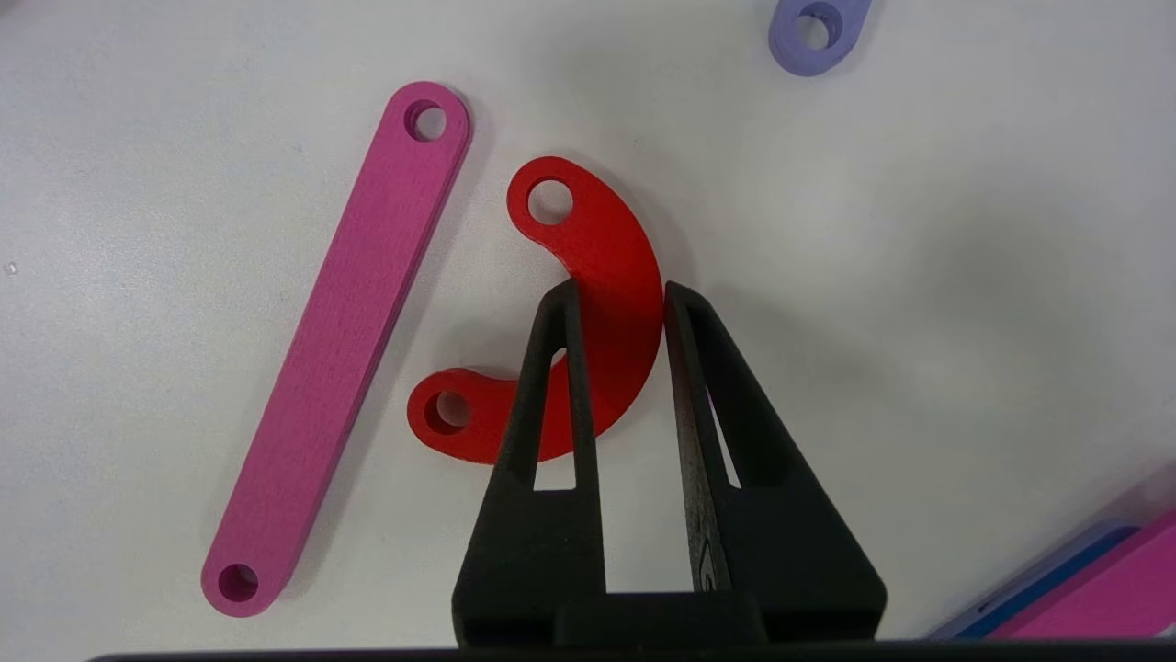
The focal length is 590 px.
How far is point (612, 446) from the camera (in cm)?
13.9
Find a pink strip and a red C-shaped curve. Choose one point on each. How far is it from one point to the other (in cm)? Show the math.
Pink strip: pixel (410, 164), depth ≈ 12.7 cm
Red C-shaped curve: pixel (598, 242), depth ≈ 12.3 cm
Gap in the image plane ≈ 4.4 cm
Depth gap = 12.7 - 12.3 = 0.4 cm
Distance = √(gap in the image plane² + depth gap²) = √(4.4² + 0.4²) = 4.4 cm
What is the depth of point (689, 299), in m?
0.115
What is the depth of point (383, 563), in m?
0.141
